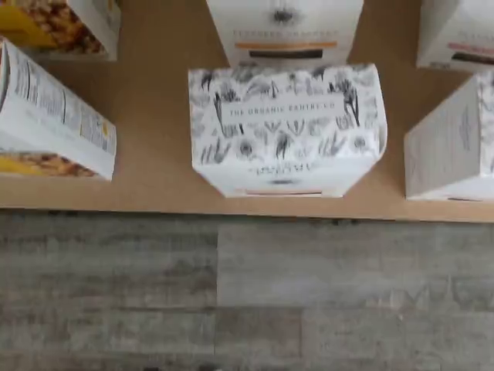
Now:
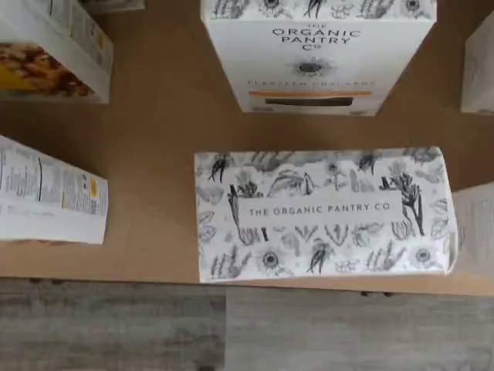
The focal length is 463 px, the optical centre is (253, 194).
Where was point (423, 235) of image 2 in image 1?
[359, 126]
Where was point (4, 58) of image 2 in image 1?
[33, 11]
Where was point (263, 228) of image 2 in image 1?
[240, 124]
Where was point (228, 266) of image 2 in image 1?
[213, 154]
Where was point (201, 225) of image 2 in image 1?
[193, 124]
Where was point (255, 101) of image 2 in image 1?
[241, 55]
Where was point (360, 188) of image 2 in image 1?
[313, 92]
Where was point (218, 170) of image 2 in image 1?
[206, 81]
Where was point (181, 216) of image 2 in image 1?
[179, 156]
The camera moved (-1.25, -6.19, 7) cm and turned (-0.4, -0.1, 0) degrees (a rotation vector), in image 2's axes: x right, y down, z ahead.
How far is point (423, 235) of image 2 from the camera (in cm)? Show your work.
Same point in image 1: (359, 126)
Lens distortion: small
Corrected for the turn = (359, 126) rotated by (0.4, 0.1, 0) degrees = (360, 123)
Parallax in y = 123 - 235 = -112 px
Pixels from centre = 123 - 194 = -71 px
Depth = (focal length * move down - pixels from centre * move ahead) / parallax = (463 * (-6.19) - (-71) * 7) / (-112) = (-2865.97 - (-497)) / (-112) = -2368.97 / (-112) = 21.2 cm
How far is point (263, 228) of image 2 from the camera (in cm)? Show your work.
Same point in image 1: (240, 124)
Lens distortion: small
Corrected for the turn = (240, 124) rotated by (0.4, 0.1, 0) degrees = (241, 121)
Parallax in y = 121 - 228 = -107 px
Pixels from centre = 121 - 194 = -73 px
Depth = (focal length * move down - pixels from centre * move ahead) / parallax = (463 * (-6.19) - (-73) * 7) / (-107) = (-2865.97 - (-511)) / (-107) = -2354.97 / (-107) = 22.0 cm
